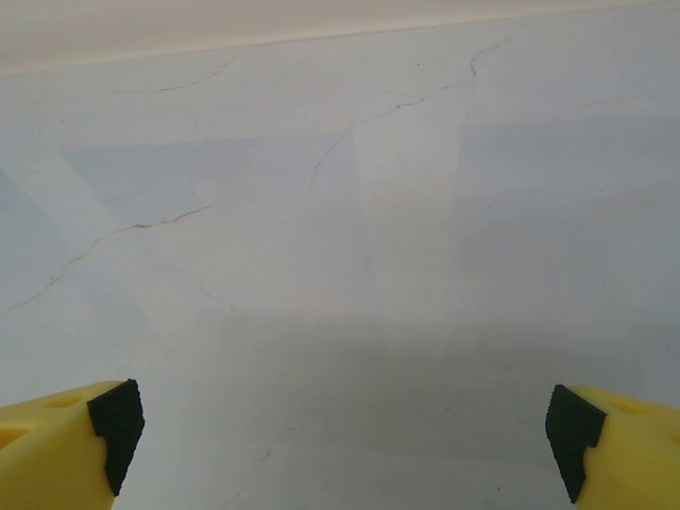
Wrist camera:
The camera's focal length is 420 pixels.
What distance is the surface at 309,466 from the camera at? Looks like 6.1 in.
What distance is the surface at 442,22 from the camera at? Looks like 15.0 in.
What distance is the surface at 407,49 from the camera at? Looks like 13.6 in.
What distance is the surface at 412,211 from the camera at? Looks like 9.0 in.
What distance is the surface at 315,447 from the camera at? Looks like 6.3 in.
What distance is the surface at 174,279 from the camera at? Looks like 8.8 in.
